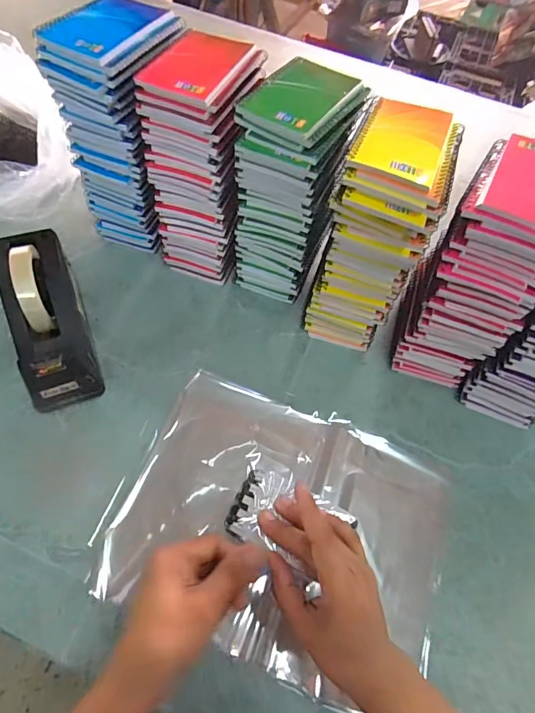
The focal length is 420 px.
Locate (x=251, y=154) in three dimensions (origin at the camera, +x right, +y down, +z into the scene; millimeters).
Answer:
(-17, -210, 437)

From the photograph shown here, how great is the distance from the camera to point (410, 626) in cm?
41.6

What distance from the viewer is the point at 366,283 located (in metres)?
0.494

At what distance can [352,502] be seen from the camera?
477 mm

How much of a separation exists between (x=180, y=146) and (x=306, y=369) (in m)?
0.302

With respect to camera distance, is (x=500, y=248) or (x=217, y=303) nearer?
(x=500, y=248)

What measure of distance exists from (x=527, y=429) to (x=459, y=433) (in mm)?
92

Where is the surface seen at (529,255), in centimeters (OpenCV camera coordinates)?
(23.0, -8.9, 37.0)

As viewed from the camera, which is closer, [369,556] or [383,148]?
[383,148]

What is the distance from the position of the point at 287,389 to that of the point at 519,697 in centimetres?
37.8

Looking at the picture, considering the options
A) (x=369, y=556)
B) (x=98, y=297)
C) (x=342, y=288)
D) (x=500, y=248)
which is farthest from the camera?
(x=98, y=297)

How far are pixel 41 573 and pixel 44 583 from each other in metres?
0.010

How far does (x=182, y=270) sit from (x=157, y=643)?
48.0cm

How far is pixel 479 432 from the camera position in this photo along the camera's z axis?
529 mm

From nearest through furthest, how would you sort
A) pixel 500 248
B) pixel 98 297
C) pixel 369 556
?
pixel 500 248 → pixel 369 556 → pixel 98 297

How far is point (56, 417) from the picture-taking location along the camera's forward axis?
49.5 centimetres

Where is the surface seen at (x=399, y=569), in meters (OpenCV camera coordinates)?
(0.138, 0.224, 0.443)

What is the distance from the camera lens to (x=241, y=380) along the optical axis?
537 millimetres

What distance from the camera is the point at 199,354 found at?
1.831 ft

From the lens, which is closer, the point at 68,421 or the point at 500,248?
the point at 500,248

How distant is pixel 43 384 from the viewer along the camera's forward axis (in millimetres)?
462

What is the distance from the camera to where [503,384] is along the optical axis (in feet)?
1.630

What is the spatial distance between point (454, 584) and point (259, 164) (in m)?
0.486
